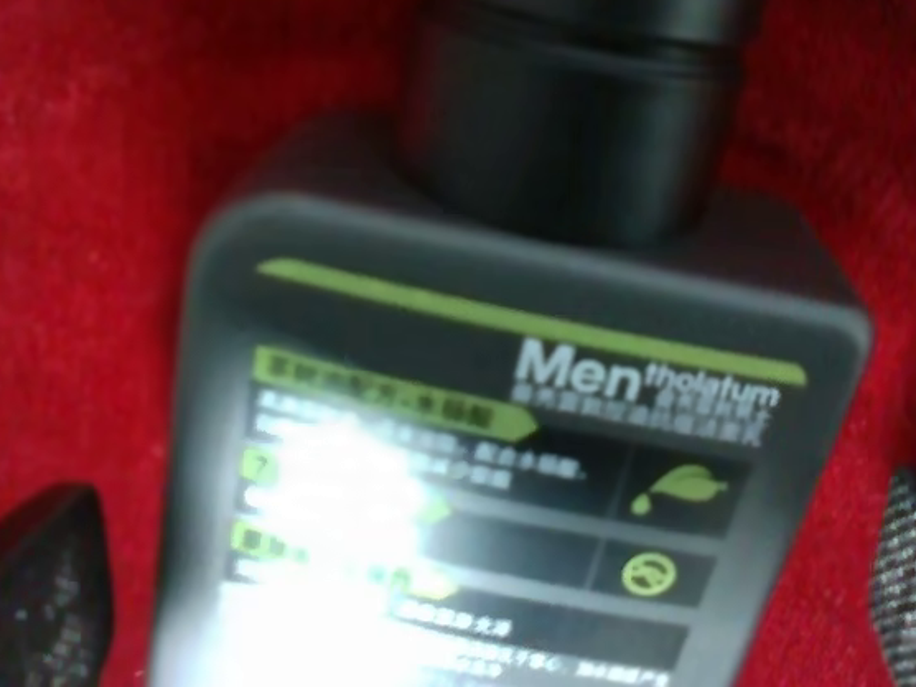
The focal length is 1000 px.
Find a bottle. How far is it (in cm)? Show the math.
Location: (518, 381)
Opposite edges: (186, 291), (852, 291)
Apparent size = 852 - 186 = 666 px
Real size: about 6.2 cm
Distance = focal length * real size / apparent size = 1000 * 6.2 / 666 = 9.3 cm
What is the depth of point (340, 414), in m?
0.096
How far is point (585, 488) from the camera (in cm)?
9.7
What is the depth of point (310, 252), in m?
0.090
